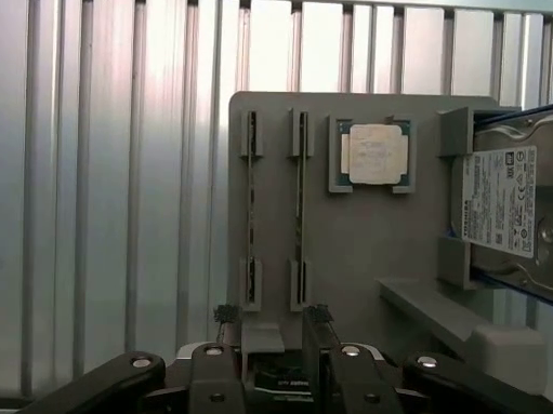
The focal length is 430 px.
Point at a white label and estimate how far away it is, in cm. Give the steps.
Location: (499, 190)
Endpoints: (497, 249), (500, 151)
Span in the image = √((500 − 497)² + (249 − 151)²) = 98 px
Actual span ≈ 6.1 cm
Depth = focal length × actual span / span in the image = 430 × 6.1 / 98 = 26.8 cm
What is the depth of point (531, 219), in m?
0.231
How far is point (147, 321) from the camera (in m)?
0.332
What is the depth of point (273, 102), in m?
0.322
